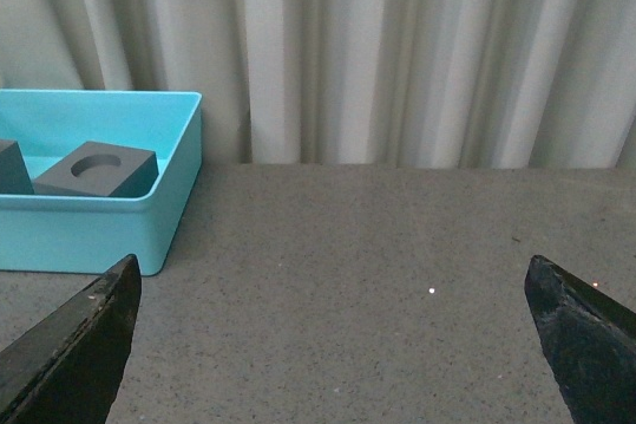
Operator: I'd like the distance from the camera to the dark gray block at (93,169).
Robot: roughly 50.4 cm
